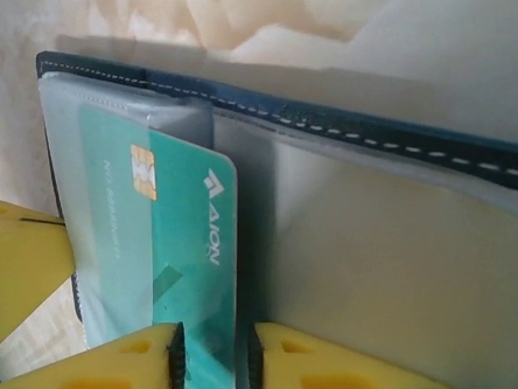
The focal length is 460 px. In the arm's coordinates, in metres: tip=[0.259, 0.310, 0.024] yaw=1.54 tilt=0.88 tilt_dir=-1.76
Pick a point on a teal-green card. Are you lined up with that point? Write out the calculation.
Teal-green card: at (179, 249)
Where the gripper would land if lowered straight down: (217, 345)
Gap right in the image: about -0.011 m
Gap up in the image: about 0.019 m
Image right, in the arm's axes = (cos(yaw), sin(yaw)) = (cos(1.54), sin(1.54)) = (0.031, 1.000)
Image up, in the arm's axes = (-sin(yaw), cos(yaw)) = (-1.000, 0.031)
Move = gap right * image right + gap up * image up = -0.011 * (0.031, 1.000) + 0.019 * (-1.000, 0.031) = (-0.019, -0.010) m
New position = tip + move = (0.259, 0.310) + (-0.019, -0.010) = (0.240, 0.300) m
Distance to move = sqrt((-0.019)^2 + (-0.010)^2) = 0.021 m
Lined up (within 0.02 m)? 0.021 >= 0.02, so no
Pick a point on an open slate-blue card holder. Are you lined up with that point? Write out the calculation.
Open slate-blue card holder: at (401, 137)
Where the gripper would land if lowered straight down: (217, 345)
Gap right in the image: about 0.027 m
Gap up in the image: about 0.047 m
Image right, in the arm's axes = (cos(yaw), sin(yaw)) = (cos(1.54), sin(1.54)) = (0.031, 1.000)
Image up, in the arm's axes = (-sin(yaw), cos(yaw)) = (-1.000, 0.031)
Move = gap right * image right + gap up * image up = 0.027 * (0.031, 1.000) + 0.047 * (-1.000, 0.031) = (-0.046, 0.028) m
New position = tip + move = (0.259, 0.310) + (-0.046, 0.028) = (0.213, 0.338) m
Distance to move = sqrt((-0.046)^2 + 0.028^2) = 0.054 m
Lined up (within 0.02 m)? 0.054 >= 0.02, so no
